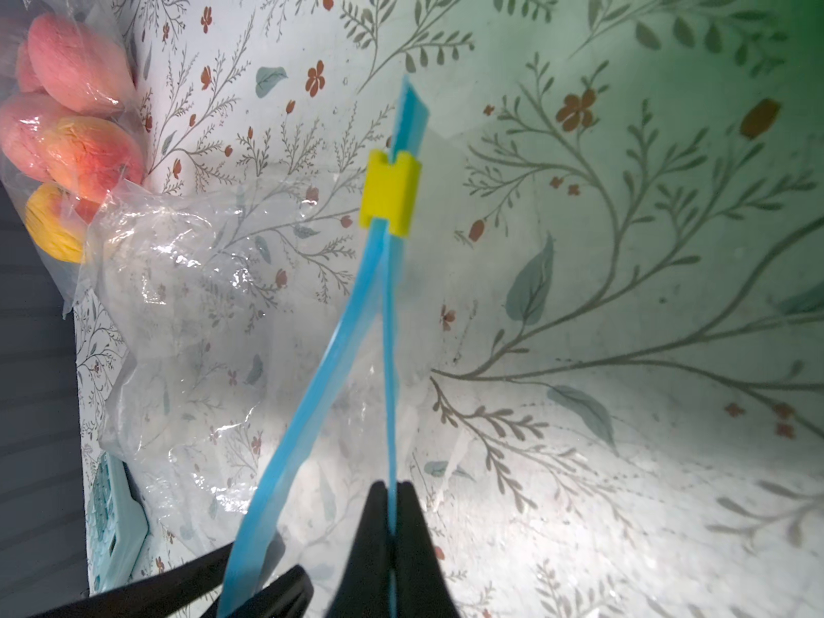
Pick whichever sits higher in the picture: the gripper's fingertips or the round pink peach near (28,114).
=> the round pink peach near (28,114)
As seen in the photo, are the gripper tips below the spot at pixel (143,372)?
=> yes
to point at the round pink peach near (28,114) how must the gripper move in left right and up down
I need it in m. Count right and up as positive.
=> [-0.317, +0.091]
